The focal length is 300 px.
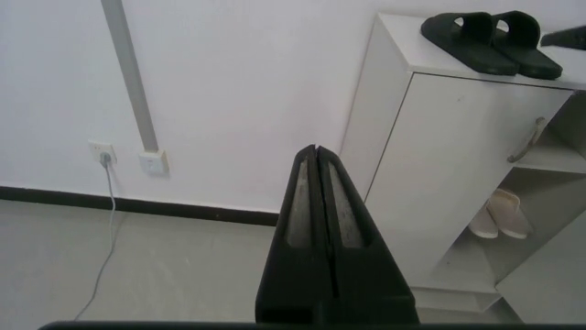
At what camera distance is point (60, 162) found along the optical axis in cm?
101.3

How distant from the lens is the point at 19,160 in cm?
101.2

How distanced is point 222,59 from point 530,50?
0.657 meters

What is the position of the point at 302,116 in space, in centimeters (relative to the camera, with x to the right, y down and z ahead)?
(3.9, -15.2, 87.2)

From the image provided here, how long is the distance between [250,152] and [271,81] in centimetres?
25.6

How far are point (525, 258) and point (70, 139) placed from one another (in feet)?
4.699

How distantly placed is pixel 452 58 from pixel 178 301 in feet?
3.301

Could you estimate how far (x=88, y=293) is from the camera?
0.950 m

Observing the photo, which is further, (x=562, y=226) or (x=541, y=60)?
(x=562, y=226)

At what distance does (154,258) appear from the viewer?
1048 millimetres

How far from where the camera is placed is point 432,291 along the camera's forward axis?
1.063 m

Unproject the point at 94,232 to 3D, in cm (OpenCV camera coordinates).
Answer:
(-71.4, 23.4, 108.3)

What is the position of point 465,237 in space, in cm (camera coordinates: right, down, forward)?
(63.9, 25.1, 105.9)

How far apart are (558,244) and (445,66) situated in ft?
2.114

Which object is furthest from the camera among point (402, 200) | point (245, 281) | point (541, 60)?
point (245, 281)

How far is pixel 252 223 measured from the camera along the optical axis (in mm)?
1175

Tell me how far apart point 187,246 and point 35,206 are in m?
0.611

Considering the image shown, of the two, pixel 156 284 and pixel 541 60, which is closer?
pixel 541 60

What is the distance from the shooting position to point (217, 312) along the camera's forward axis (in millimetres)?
957

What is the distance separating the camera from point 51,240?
41.24 inches

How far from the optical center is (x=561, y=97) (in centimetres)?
48.7

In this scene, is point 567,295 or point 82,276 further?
point 82,276

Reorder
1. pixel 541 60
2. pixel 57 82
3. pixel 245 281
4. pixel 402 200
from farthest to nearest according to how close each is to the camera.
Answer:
1. pixel 245 281
2. pixel 57 82
3. pixel 402 200
4. pixel 541 60
